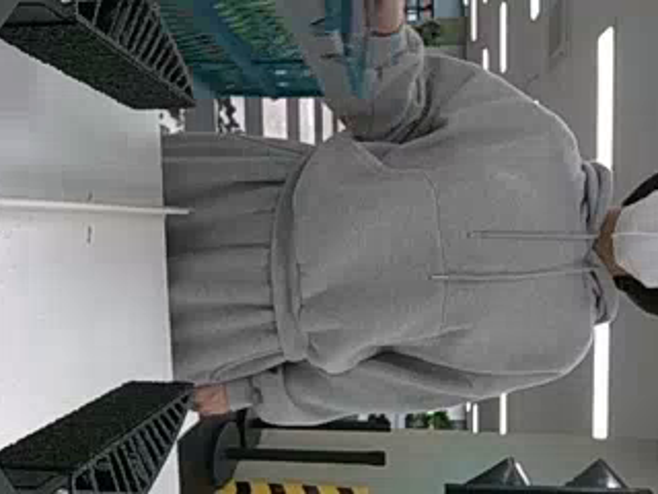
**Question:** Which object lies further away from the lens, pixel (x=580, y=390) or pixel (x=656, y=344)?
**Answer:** pixel (x=580, y=390)

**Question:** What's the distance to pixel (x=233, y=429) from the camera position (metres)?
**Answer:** 2.50 m

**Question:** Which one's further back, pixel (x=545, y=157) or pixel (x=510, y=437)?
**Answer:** pixel (x=510, y=437)

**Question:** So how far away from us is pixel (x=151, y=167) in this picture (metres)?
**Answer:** 0.60 m

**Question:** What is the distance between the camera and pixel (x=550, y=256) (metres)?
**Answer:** 0.60 m

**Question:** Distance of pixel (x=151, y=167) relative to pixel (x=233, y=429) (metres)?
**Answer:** 2.22 m

